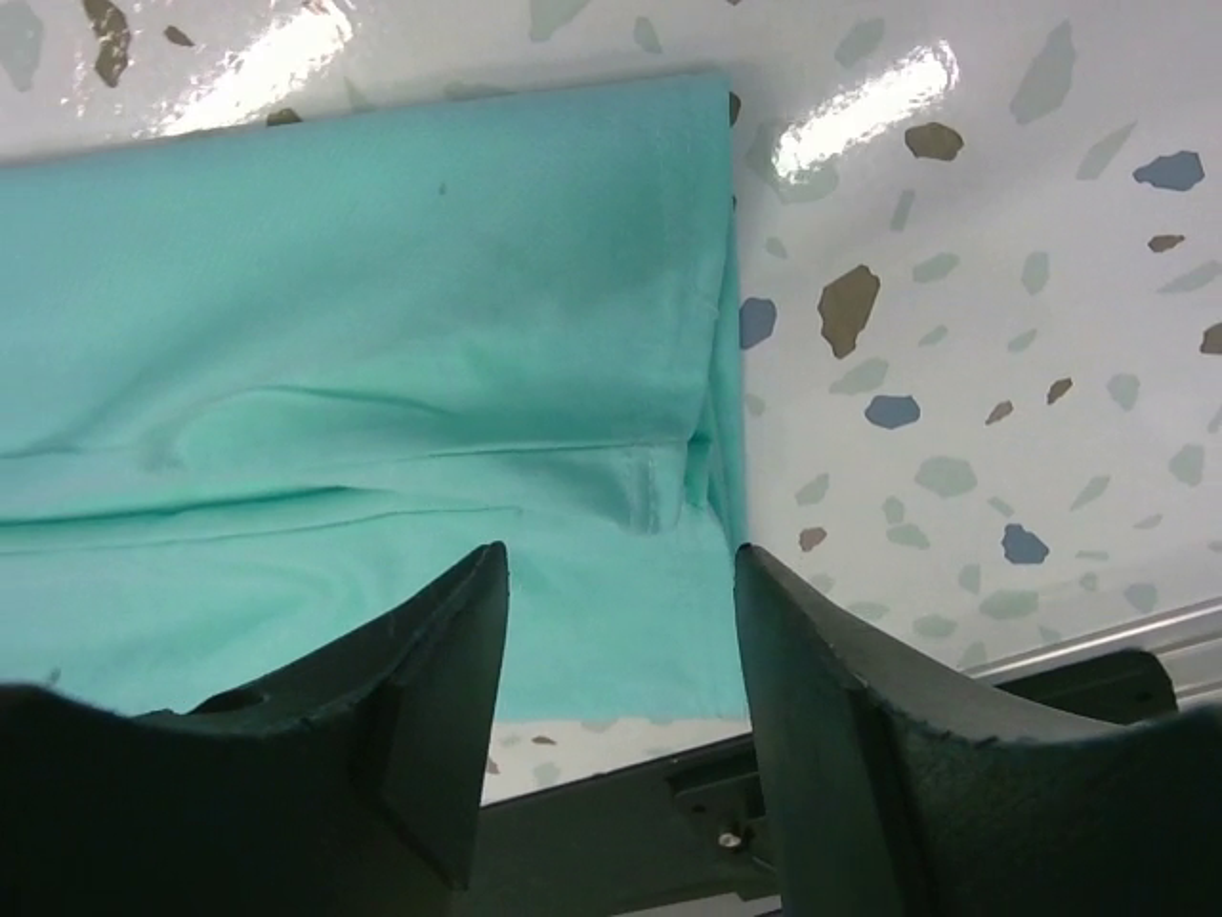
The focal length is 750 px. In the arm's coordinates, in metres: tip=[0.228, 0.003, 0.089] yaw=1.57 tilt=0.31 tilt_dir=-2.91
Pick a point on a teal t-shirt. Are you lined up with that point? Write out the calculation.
Teal t-shirt: at (384, 306)
Going straight down, the gripper lands at: (641, 385)
Error right in the picture: about -0.071 m
Error up in the picture: about 0.022 m
Picture right, in the arm's axes = (cos(yaw), sin(yaw)) = (cos(1.57), sin(1.57)) = (0.001, 1.000)
Picture up, in the arm's axes = (-sin(yaw), cos(yaw)) = (-1.000, 0.001)
Move = error right * picture right + error up * picture up = -0.071 * (0.001, 1.000) + 0.022 * (-1.000, 0.001) = (-0.022, -0.071) m
New position = tip + move = (0.228, 0.003) + (-0.022, -0.071) = (0.206, -0.068) m
Distance to move = sqrt((-0.022)^2 + (-0.071)^2) = 0.074 m
Lined up (within 0.02 m)? 0.074 >= 0.02, so no
